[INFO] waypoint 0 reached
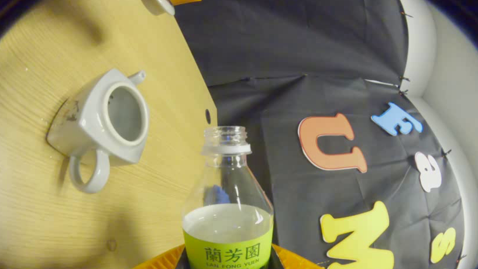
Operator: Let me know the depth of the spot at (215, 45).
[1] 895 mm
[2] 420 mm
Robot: [1] 895 mm
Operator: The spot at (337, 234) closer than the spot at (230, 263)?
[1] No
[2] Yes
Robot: [1] No
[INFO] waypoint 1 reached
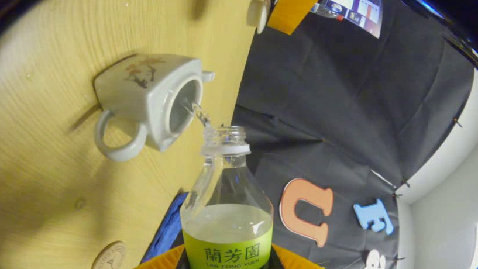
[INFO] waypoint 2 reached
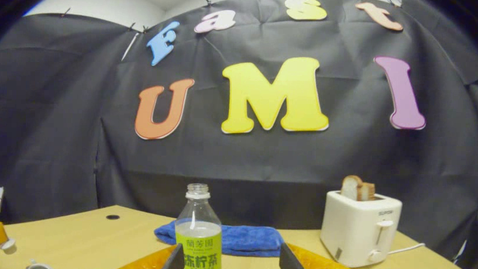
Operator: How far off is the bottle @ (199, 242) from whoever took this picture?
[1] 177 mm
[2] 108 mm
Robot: [1] 177 mm
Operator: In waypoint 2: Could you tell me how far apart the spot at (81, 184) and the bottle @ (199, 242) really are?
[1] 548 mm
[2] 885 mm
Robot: [2] 885 mm
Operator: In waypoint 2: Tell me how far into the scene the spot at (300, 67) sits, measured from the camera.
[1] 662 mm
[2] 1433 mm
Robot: [1] 662 mm
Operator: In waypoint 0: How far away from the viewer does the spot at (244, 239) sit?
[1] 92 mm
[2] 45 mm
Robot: [1] 92 mm
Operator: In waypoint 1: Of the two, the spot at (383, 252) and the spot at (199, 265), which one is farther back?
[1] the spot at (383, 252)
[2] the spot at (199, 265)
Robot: [1] the spot at (383, 252)
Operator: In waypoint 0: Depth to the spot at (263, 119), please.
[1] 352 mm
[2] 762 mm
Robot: [2] 762 mm
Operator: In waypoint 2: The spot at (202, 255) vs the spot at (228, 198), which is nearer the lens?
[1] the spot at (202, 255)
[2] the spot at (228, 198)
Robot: [1] the spot at (202, 255)
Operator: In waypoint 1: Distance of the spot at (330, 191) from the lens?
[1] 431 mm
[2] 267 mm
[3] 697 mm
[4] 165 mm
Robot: [3] 697 mm
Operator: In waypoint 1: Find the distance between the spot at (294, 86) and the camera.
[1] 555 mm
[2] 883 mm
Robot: [2] 883 mm
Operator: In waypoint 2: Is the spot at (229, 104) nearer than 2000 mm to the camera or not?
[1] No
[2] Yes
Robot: [2] Yes
